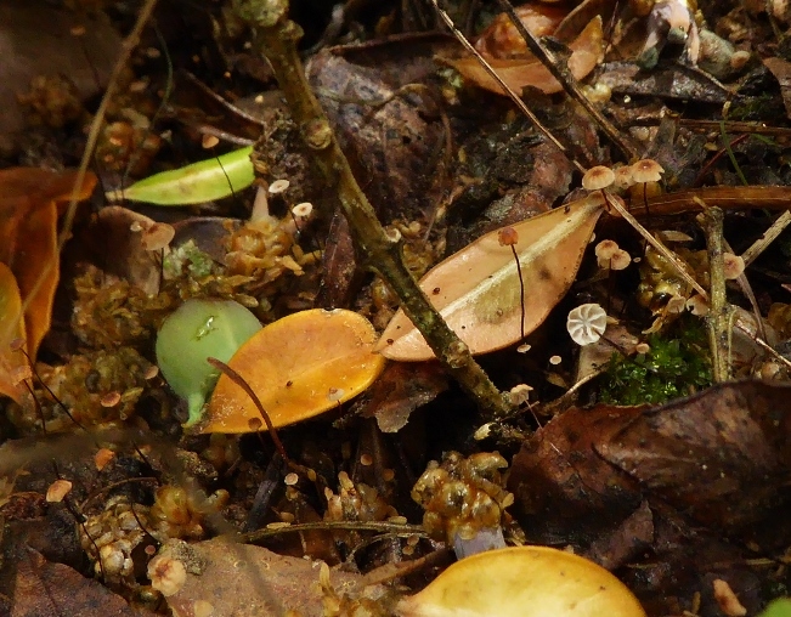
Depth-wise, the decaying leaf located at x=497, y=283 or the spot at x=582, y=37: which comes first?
The decaying leaf located at x=497, y=283
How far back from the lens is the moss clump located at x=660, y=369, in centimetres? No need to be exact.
Approx. 11 centimetres
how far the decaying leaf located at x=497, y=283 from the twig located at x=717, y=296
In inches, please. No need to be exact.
Approx. 1 inch
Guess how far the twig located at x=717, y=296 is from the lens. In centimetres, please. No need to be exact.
Approx. 11 centimetres
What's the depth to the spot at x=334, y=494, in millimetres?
Approx. 112 millimetres
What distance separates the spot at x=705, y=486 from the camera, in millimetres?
Approx. 96 millimetres
